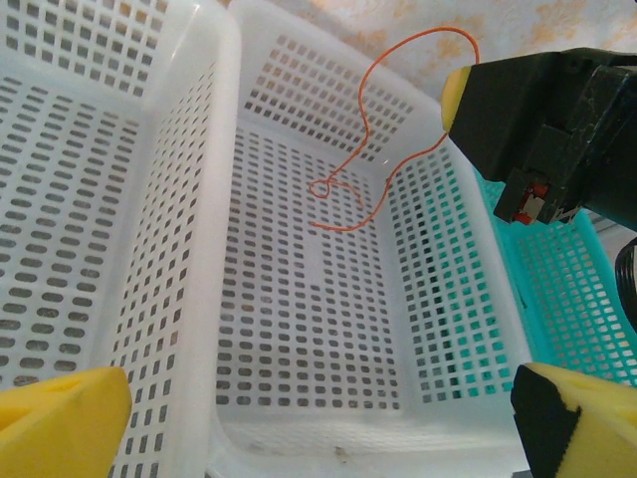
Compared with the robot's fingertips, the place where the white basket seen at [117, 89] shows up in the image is higher.
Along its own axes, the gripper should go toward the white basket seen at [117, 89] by 15.9 cm left and 4.6 cm up.
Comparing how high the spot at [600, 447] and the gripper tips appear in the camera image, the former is lower.
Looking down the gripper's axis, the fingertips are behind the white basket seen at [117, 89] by 25.5 cm.
